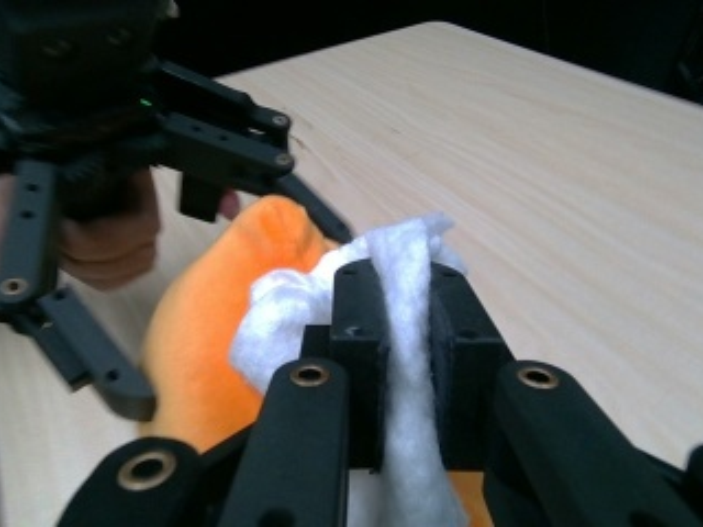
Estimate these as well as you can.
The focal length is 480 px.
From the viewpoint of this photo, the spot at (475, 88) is 50.0 centimetres away.
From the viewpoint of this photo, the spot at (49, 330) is 12.7 centimetres away.
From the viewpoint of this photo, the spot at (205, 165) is 17.7 centimetres away.
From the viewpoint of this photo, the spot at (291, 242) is 12.0 centimetres away.
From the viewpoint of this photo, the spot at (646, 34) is 145.4 centimetres away.
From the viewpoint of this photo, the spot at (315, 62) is 57.8 centimetres away.
